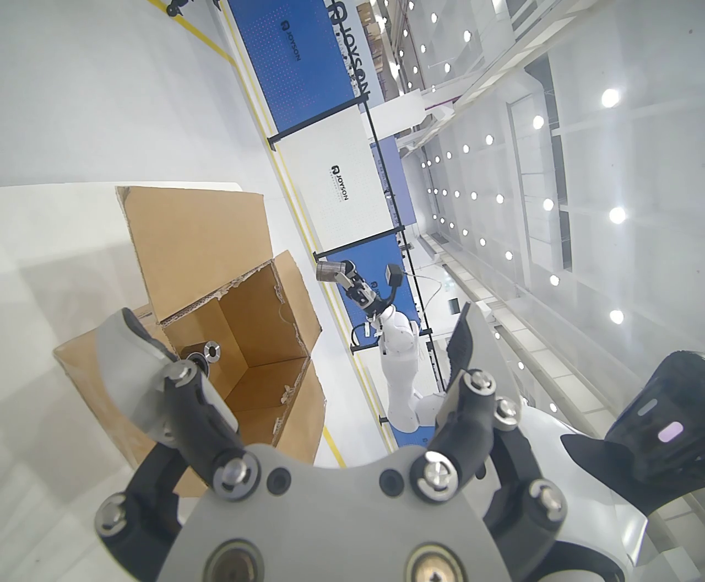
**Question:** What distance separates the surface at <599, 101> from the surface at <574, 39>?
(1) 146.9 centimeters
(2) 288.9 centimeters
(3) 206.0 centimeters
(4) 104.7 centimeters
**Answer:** 4

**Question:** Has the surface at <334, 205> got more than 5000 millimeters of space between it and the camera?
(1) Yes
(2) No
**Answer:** 2

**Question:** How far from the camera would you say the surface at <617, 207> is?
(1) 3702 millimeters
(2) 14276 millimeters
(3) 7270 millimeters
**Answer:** 1

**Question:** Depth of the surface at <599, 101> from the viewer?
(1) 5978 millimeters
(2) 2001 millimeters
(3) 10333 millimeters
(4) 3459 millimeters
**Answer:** 4

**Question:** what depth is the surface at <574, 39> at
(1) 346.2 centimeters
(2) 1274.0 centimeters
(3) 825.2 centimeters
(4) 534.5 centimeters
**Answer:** 1

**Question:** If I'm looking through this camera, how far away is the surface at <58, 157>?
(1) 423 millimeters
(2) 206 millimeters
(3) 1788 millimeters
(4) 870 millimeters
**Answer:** 4

